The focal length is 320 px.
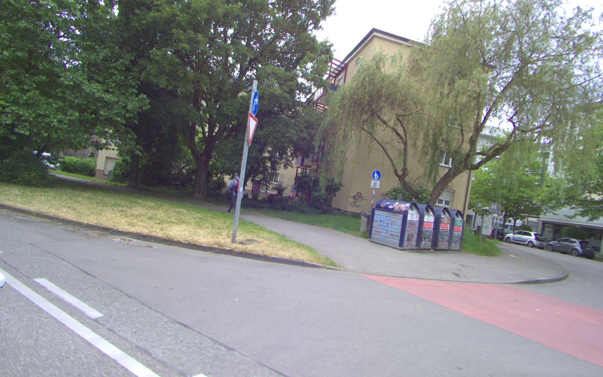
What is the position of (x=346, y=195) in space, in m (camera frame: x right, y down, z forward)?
(3.24, 0.47, 22.89)

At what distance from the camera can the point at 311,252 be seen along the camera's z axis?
8137 millimetres

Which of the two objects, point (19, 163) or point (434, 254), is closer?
point (434, 254)

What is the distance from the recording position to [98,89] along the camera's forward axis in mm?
13653

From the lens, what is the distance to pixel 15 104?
12.9 metres

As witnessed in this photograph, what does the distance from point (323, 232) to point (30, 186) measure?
13.5 m

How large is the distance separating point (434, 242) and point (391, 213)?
240cm

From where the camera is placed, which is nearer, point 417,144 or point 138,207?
point 138,207

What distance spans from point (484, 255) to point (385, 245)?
5.09 meters

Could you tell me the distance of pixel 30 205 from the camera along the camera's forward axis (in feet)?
30.7

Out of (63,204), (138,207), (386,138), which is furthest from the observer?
(386,138)

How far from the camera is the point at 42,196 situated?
1162 centimetres

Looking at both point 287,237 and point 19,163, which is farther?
point 19,163

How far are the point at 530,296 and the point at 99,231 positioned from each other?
10.5 metres

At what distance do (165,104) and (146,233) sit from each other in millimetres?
12580

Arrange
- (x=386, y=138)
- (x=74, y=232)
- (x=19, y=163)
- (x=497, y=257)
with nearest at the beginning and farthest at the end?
(x=74, y=232)
(x=497, y=257)
(x=19, y=163)
(x=386, y=138)

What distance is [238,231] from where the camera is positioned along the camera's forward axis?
9.65 metres

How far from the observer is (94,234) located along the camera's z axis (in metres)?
7.43

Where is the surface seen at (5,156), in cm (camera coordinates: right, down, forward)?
(-1379, -143, 1499)

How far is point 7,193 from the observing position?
36.7 ft

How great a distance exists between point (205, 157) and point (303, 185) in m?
7.07

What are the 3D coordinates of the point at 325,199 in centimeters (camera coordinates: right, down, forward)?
(172, 76, 2248)

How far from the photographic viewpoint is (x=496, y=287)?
26.6 feet
